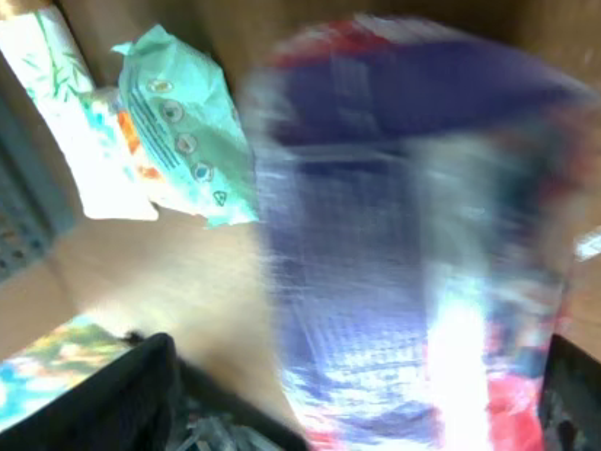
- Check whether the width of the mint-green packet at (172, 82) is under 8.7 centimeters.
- Yes.
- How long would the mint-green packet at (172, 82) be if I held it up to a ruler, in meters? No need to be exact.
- About 0.11 meters.
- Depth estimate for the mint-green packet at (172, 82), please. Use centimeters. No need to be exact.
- About 24 centimeters.
